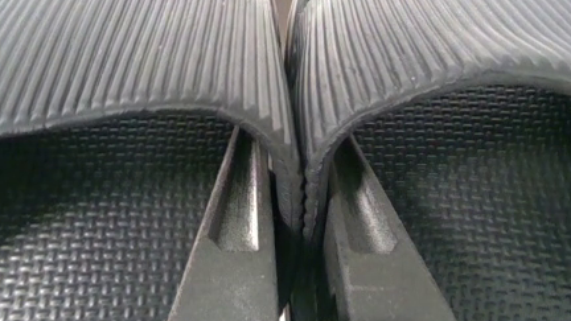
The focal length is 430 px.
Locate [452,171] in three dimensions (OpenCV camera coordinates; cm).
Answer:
(4.6, 0.3, 12.3)

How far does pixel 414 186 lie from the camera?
4.65 inches

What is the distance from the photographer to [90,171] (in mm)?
113

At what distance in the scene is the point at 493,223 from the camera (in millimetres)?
116

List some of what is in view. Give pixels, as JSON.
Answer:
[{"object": "black slippers", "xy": [142, 77]}]

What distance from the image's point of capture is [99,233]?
0.109 metres

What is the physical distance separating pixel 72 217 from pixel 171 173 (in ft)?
0.091

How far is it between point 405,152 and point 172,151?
0.064 metres

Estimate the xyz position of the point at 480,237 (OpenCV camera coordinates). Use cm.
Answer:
(5.0, 2.0, 11.4)

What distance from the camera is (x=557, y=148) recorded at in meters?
0.126

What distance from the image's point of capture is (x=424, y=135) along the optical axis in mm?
122

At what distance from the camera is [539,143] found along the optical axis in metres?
0.127

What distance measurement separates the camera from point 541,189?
0.121m
